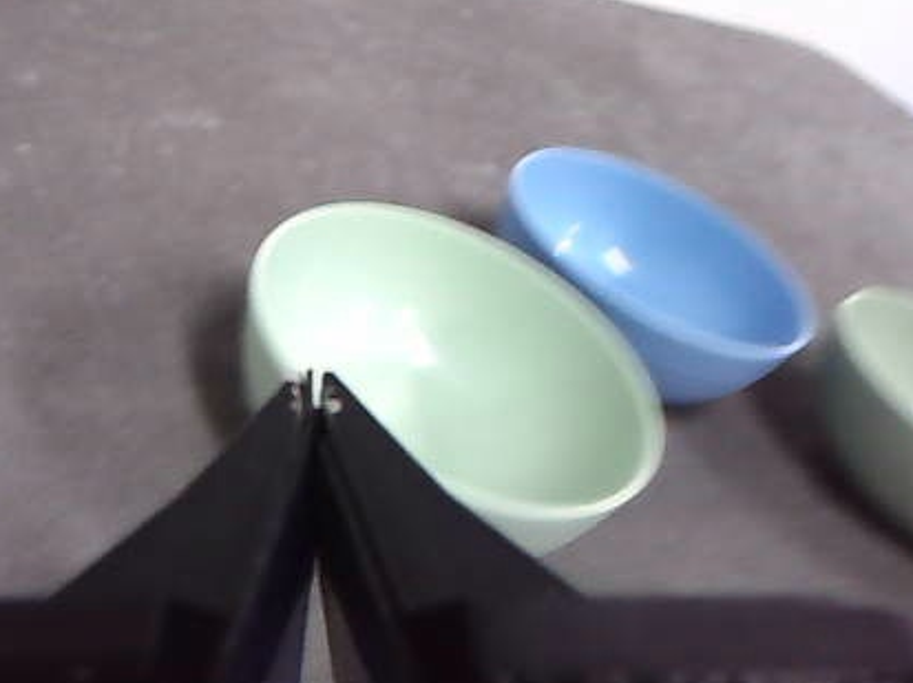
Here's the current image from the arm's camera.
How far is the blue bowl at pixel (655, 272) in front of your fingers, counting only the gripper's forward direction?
33.2 cm

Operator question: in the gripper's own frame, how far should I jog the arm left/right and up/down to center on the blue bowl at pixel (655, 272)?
16.7 cm right, 13.1 cm down

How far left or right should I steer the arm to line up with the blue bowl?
16.7 cm right

